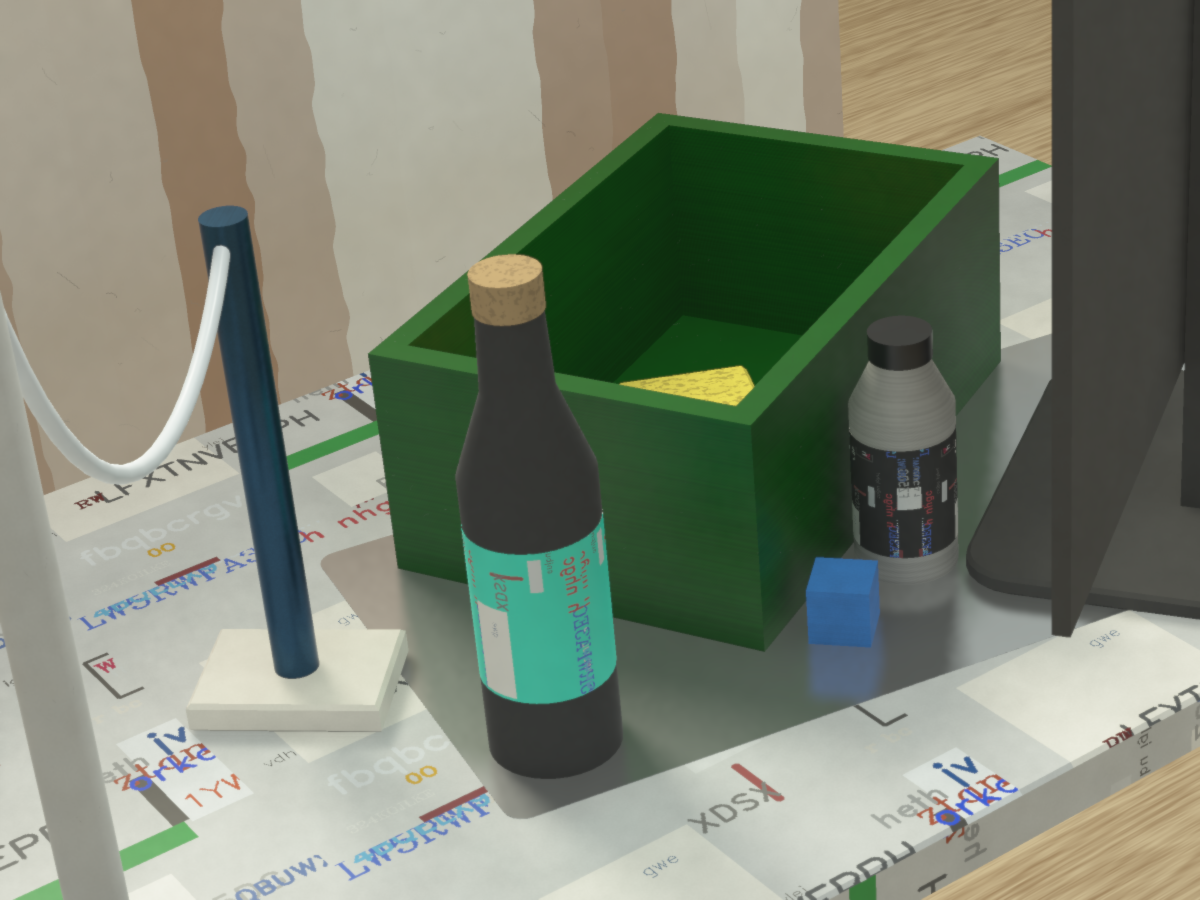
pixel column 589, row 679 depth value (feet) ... 3.8
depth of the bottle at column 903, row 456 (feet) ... 4.2
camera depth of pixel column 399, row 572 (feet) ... 4.4
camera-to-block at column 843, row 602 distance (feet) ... 4.1
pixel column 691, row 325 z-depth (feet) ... 5.1
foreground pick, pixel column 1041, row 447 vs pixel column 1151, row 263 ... pixel column 1151, row 263
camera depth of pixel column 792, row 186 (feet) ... 4.9
